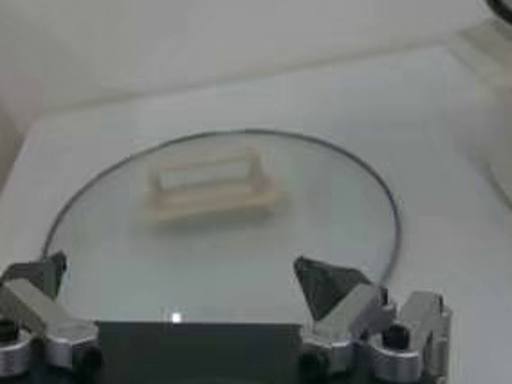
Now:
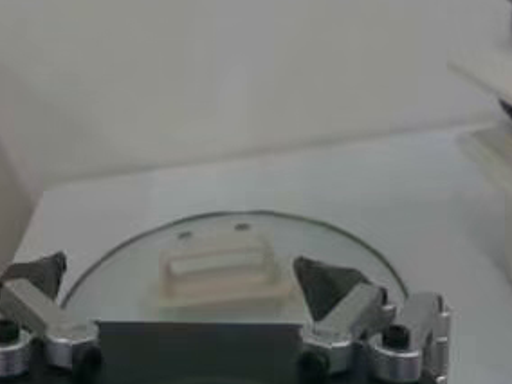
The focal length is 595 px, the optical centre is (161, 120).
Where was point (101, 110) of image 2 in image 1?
[88, 38]
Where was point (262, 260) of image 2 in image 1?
[251, 170]
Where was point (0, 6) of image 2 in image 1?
out of view
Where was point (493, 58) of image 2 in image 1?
out of view
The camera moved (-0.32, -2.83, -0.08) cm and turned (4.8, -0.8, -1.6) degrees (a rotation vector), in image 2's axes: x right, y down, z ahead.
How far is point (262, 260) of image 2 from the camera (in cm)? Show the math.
Match in image 1: (251, 170)
Lens distortion: small
Without the rotation = (251, 170) rotated by (-4.8, 0.8, 1.6) degrees = (258, 223)
Parallax in y = 223 - 260 = -37 px
Pixels from centre = 223 - 120 = 103 px
Depth = (focal length × move down - pixels from centre × move ahead) / parallax = (595 × (-2.83) - 103 × (-0.08)) / (-37) = (-1683.85 - (-8.24)) / (-37) = -1675.61 / (-37) = 45.3 cm
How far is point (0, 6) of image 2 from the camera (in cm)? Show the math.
Match in image 1: out of view, so can't triangulate
Depth by eye ≈ 66.1 cm
